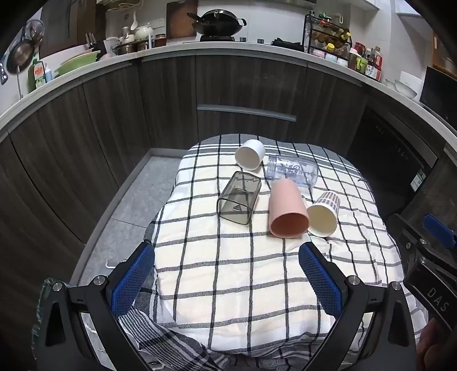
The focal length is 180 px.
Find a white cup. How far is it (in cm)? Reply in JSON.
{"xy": [250, 154], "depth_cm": 41.8}
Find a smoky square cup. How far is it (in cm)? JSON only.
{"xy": [238, 196], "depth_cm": 31.2}
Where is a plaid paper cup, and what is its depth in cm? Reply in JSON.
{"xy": [324, 214], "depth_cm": 29.2}
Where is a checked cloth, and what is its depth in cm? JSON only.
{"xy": [228, 270], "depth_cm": 26.9}
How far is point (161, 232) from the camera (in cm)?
31.2
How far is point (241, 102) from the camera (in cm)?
89.7
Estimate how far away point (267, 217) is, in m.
0.349
